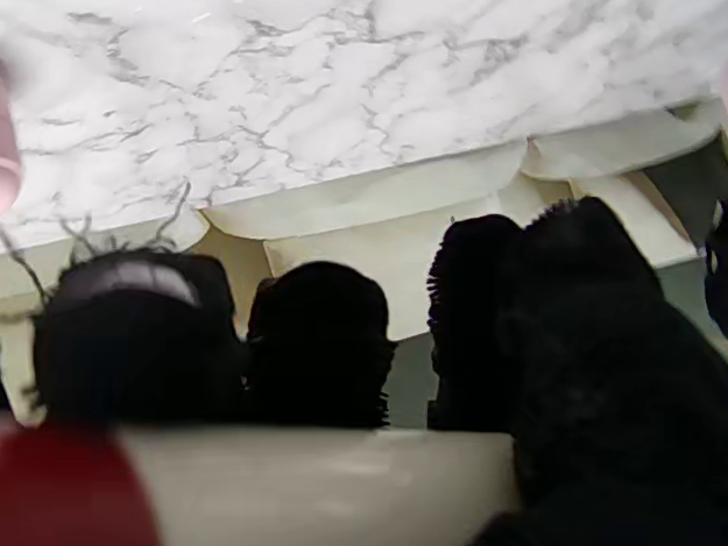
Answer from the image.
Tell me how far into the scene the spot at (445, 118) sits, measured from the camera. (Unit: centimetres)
Depth: 48.0 cm.
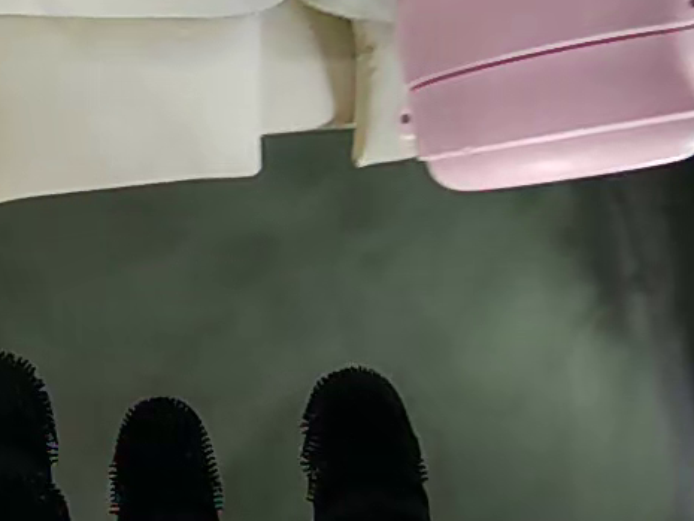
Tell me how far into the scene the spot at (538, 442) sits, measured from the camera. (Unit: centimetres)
Depth: 107.7 cm.
